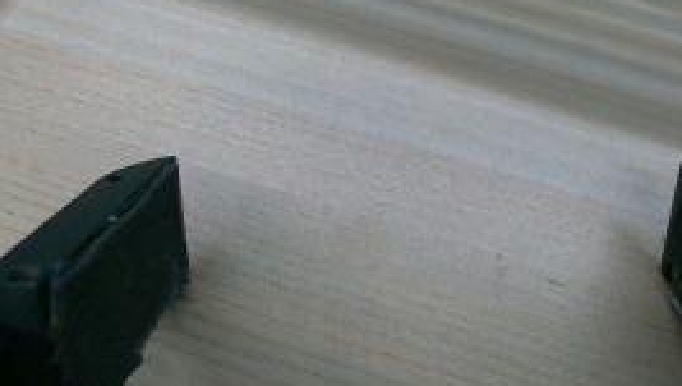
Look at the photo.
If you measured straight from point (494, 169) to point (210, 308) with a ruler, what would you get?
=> Approximately 2.3 inches.
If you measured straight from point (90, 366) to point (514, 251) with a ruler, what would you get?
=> Approximately 2.8 inches.
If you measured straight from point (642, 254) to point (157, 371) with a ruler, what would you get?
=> Approximately 3.4 inches.
